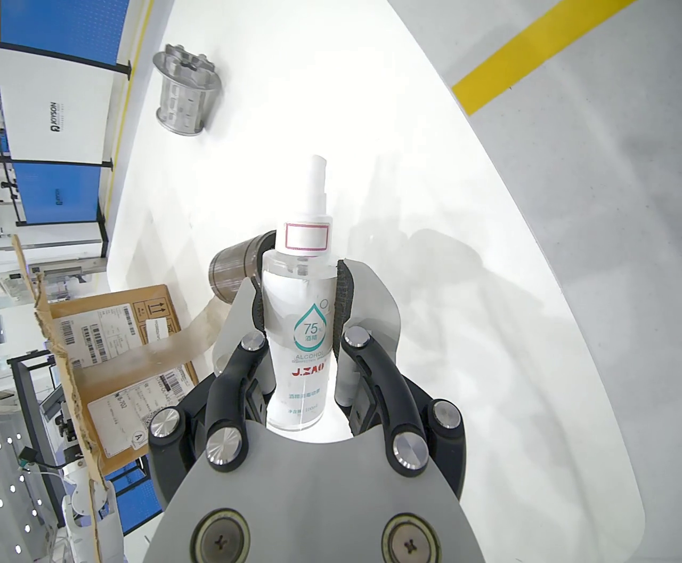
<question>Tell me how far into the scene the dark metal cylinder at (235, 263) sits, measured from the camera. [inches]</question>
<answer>6.9 inches</answer>
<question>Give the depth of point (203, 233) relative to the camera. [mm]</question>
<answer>319 millimetres</answer>
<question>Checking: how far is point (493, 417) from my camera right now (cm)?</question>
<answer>12.8 centimetres</answer>
